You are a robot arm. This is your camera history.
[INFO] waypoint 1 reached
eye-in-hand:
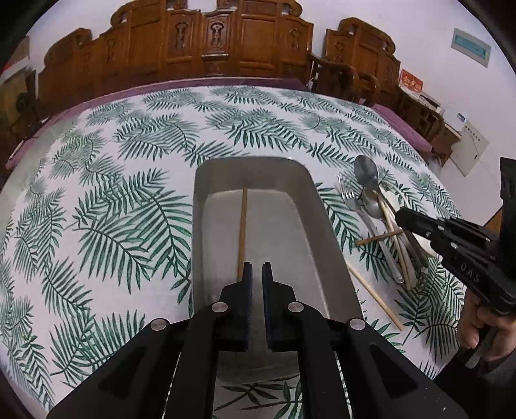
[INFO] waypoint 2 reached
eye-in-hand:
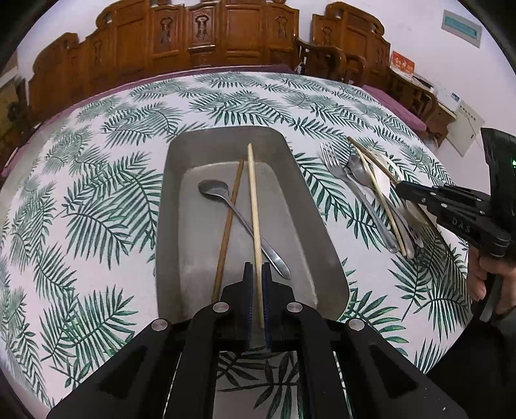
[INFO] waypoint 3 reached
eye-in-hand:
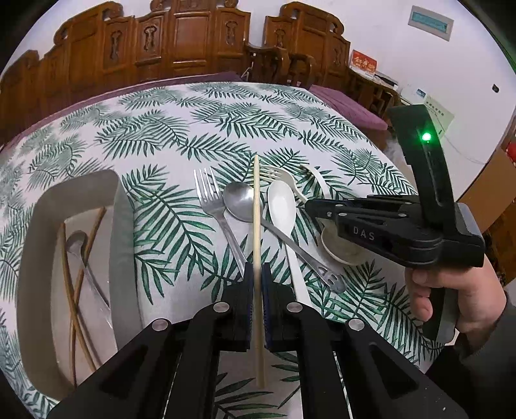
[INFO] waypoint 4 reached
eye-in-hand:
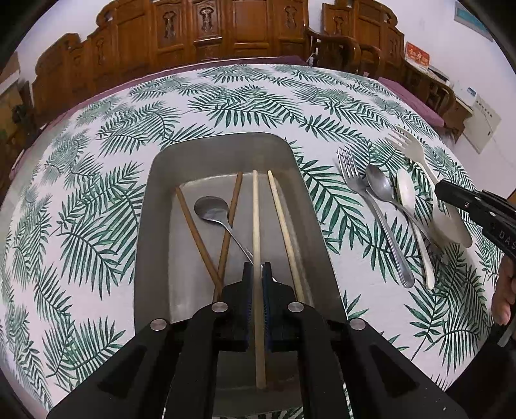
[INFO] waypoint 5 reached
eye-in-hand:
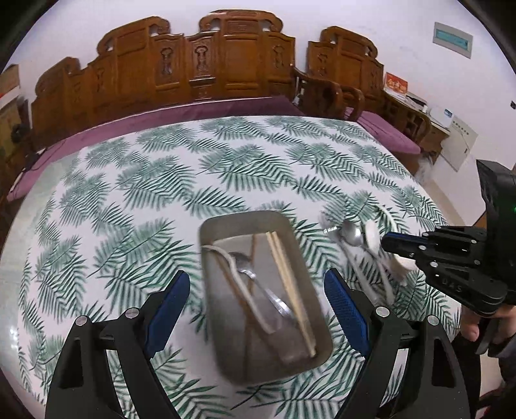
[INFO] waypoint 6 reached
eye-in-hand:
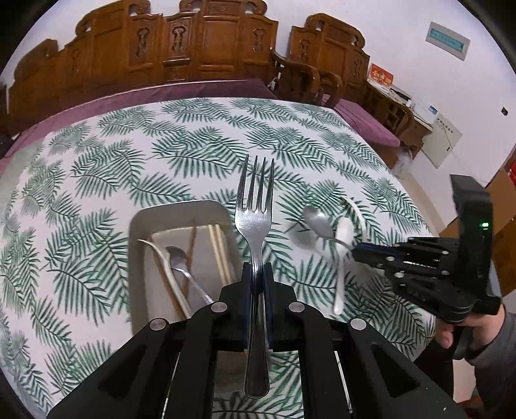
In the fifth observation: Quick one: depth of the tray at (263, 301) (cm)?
24.4 centimeters
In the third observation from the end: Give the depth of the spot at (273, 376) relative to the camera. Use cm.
11.6 centimeters
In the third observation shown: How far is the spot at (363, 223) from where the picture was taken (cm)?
12.9 centimeters
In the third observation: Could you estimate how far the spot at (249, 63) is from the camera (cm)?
86.2 centimeters
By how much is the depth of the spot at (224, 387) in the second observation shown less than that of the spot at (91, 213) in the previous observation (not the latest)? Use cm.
19.9 centimeters
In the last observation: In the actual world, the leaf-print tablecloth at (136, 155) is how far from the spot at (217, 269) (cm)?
29.3 centimeters
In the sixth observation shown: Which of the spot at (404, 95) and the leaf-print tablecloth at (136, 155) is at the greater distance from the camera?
the spot at (404, 95)
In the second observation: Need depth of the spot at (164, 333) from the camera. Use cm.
5.8 centimeters
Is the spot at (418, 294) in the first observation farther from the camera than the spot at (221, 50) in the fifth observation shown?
no
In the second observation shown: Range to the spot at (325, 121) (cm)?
34.3 centimeters
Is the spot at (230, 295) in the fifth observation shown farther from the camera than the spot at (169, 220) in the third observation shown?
yes
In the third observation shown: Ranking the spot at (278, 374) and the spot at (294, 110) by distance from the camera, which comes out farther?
the spot at (294, 110)
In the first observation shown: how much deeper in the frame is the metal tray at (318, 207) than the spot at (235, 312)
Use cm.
11.7 centimeters
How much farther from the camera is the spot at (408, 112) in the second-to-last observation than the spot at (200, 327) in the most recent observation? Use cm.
89.8 centimeters
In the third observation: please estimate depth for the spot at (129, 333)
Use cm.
9.8 centimeters
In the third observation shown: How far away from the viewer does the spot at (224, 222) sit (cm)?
20.5 centimeters
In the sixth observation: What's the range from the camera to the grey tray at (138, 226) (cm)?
21.2 centimeters
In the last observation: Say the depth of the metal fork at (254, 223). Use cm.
14.6 centimeters
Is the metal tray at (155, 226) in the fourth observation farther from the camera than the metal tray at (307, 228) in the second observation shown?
no
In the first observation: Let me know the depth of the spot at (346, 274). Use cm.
14.8 centimeters
